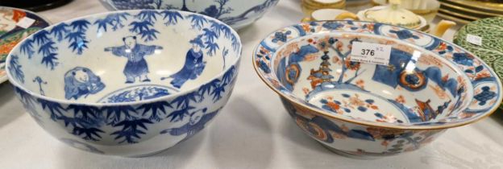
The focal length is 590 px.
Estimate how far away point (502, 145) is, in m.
0.600
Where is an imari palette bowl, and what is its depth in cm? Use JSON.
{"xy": [374, 88], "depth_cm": 66.9}
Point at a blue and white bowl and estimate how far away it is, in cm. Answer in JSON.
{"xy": [126, 79], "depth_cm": 67.0}
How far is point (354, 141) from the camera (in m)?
0.514
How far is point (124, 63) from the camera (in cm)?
67.9
